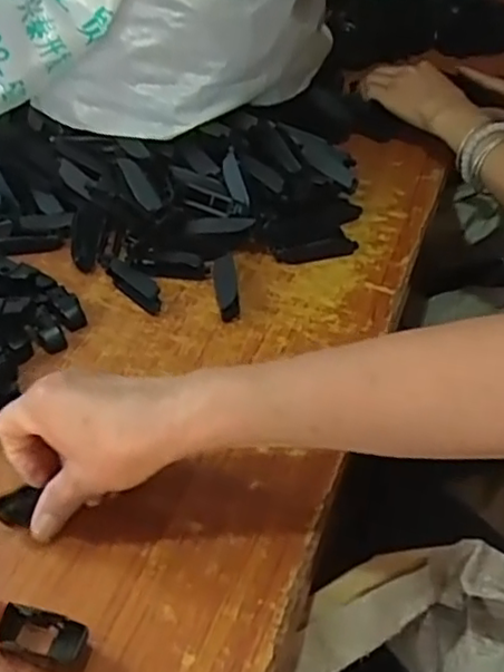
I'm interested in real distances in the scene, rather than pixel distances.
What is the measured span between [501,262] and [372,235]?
0.320 metres

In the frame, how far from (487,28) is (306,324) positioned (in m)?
0.735

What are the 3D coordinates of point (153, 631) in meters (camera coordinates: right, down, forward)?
(-0.054, 0.159, 0.393)

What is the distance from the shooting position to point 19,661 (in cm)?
37.4

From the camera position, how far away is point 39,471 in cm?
42.8

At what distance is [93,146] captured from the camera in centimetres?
69.9

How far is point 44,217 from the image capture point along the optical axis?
650 millimetres

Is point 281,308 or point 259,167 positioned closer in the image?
point 281,308

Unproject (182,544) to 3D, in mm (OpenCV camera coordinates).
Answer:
(-42, 123, 428)

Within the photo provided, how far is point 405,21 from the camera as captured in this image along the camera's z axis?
1.042 m

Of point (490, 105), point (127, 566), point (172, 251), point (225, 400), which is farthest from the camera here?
point (490, 105)

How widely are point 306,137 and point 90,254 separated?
0.779ft

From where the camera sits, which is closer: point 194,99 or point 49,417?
point 49,417

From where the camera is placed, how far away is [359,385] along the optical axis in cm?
36.8

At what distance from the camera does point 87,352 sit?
548 mm

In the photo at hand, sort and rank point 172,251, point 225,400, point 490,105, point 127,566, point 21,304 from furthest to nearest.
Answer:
point 490,105 > point 172,251 > point 21,304 > point 127,566 > point 225,400

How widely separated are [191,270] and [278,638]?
318 millimetres

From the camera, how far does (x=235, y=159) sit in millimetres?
650

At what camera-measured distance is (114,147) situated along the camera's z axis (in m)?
0.684

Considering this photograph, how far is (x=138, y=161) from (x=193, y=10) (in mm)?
147

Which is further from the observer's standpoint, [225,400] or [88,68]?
[88,68]

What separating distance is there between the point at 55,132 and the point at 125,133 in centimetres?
9.1

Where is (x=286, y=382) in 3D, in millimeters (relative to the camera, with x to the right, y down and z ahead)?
(18, 24, 376)
